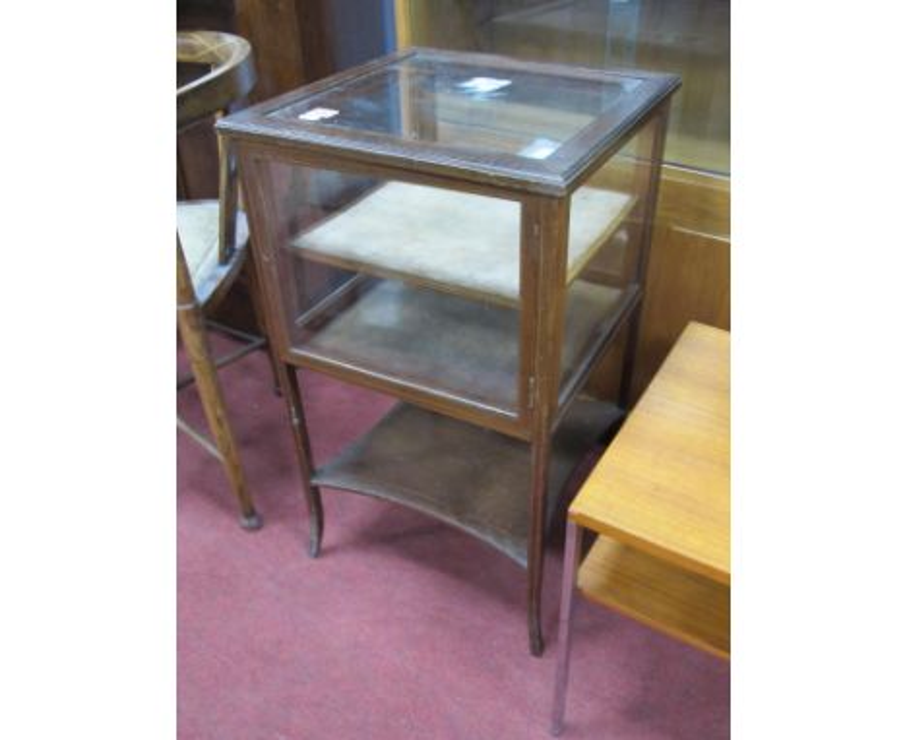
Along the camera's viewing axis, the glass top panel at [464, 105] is 1.5 m out.
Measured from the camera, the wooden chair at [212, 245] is 1.8 m away.
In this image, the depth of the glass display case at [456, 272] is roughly 1.4 m.
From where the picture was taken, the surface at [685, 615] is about 1.4 m away.
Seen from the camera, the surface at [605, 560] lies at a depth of 1.5 m.
